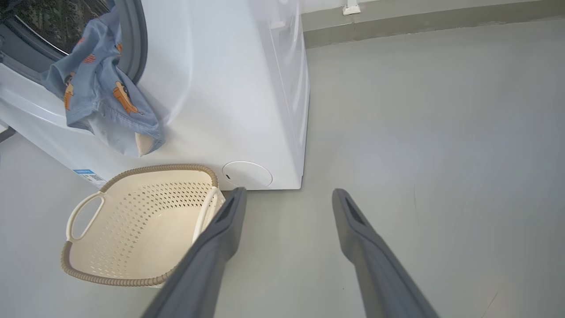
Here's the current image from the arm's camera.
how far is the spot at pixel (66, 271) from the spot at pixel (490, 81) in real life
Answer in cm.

My estimate is 105.4 cm.

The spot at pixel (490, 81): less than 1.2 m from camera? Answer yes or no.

yes

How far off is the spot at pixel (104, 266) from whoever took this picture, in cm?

I'd estimate 42.2 cm.

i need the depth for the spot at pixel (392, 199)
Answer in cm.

44.1 cm, roughly.

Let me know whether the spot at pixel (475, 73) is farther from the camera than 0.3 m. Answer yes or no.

yes

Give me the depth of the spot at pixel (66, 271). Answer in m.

Roughly 0.337 m.

